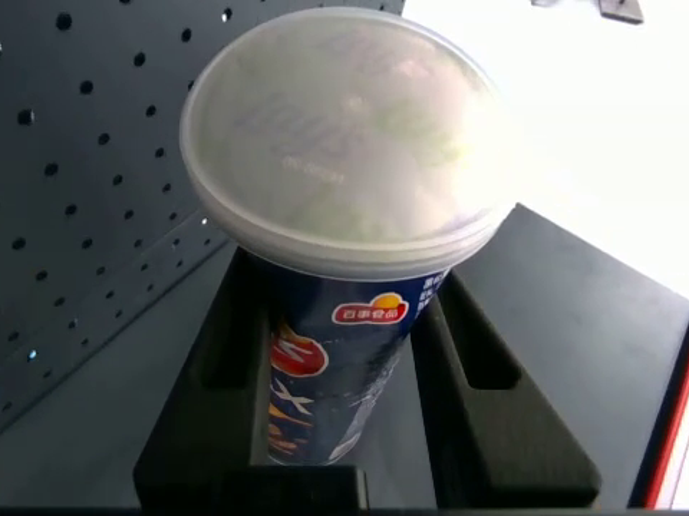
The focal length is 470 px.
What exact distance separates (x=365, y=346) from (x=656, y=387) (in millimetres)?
308

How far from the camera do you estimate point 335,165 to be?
0.077 meters

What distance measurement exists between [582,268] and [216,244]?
276mm

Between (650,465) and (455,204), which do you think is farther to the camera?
(650,465)

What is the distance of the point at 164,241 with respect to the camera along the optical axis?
28.7 centimetres

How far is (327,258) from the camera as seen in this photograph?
7.2 cm

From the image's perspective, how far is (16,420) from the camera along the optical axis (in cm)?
25.6

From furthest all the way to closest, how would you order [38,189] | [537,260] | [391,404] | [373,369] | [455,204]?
[537,260] > [391,404] > [38,189] > [373,369] > [455,204]

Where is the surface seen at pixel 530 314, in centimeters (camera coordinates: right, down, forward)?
(12.9, 4.0, 34.5)

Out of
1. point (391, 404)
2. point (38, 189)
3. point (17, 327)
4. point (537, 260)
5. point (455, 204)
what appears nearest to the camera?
point (455, 204)

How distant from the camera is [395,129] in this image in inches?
3.20

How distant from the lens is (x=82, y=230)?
9.02 inches

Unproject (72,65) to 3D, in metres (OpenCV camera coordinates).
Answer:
(-0.108, -0.077, 0.181)

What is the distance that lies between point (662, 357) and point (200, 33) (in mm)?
353

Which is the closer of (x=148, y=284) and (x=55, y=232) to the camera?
(x=55, y=232)

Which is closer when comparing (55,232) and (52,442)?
(55,232)

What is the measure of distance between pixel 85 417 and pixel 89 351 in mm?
41

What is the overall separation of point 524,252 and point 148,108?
288 millimetres

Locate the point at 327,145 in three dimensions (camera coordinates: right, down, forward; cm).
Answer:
(-0.3, -1.9, 7.9)

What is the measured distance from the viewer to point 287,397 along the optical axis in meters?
0.117

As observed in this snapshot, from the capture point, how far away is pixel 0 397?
9.48 inches

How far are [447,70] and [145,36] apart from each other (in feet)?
0.549

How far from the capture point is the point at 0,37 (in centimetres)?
15.5
